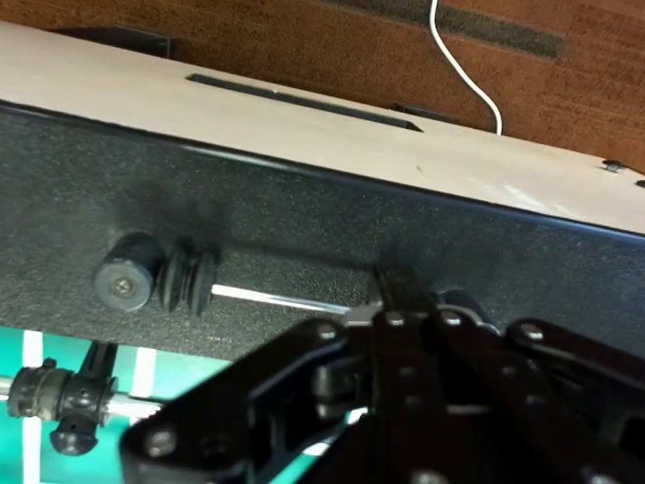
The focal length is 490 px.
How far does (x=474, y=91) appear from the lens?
1062 mm

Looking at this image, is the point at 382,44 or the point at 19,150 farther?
the point at 382,44

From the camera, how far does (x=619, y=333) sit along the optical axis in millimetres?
283

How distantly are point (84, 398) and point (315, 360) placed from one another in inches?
9.91

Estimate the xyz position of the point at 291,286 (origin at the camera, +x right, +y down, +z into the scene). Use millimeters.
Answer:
(-16, 22, 251)

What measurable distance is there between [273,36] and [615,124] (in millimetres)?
781

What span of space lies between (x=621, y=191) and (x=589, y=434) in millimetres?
347

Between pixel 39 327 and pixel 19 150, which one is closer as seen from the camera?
pixel 19 150

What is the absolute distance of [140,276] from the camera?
0.206 metres

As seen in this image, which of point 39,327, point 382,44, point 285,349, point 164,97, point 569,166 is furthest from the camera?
point 382,44

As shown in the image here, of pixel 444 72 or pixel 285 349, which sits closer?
pixel 285 349

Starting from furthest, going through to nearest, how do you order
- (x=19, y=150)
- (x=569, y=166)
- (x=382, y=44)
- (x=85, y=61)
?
(x=382, y=44) → (x=569, y=166) → (x=85, y=61) → (x=19, y=150)

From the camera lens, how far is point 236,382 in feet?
0.330

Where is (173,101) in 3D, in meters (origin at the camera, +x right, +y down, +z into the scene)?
(-0.087, -0.082, 0.286)

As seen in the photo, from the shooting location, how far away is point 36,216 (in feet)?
0.730

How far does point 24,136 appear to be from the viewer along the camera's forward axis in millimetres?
208

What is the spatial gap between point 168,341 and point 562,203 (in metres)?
0.232

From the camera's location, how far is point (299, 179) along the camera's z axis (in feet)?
0.749

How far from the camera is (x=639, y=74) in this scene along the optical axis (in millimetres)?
1091

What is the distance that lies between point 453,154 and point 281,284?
6.78 inches

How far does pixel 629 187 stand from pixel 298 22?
29.56 inches

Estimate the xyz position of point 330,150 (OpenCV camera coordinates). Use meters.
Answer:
(0.004, -0.050, 0.268)

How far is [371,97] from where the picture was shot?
1.050m
